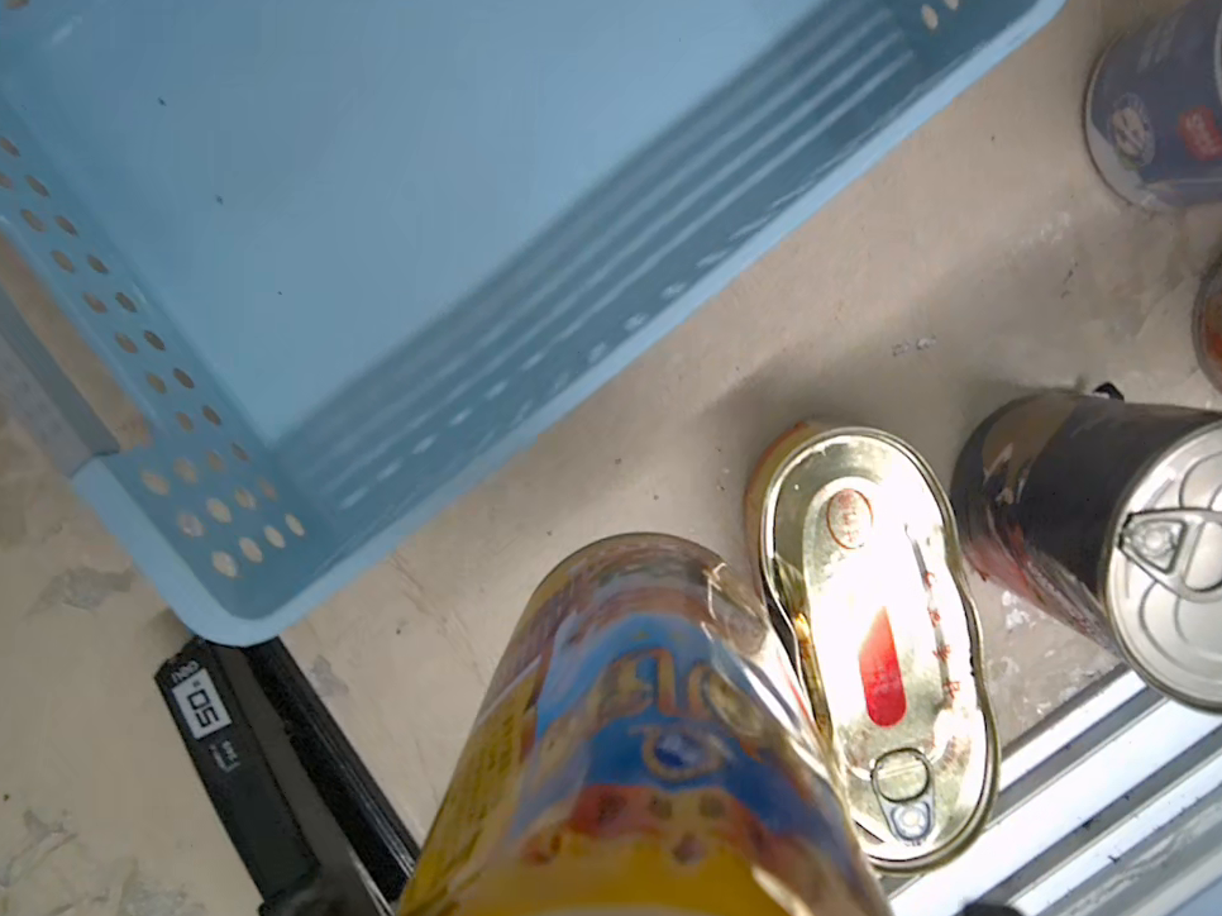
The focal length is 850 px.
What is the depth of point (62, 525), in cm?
31.0
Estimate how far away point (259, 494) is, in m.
0.285
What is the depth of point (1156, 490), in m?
0.213
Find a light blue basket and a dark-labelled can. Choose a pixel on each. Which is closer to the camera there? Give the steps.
Light blue basket: at (383, 44), depth ≈ 29.1 cm
Dark-labelled can: at (1193, 529), depth ≈ 21.3 cm
Depths: 21.3 < 29.1
Answer: dark-labelled can
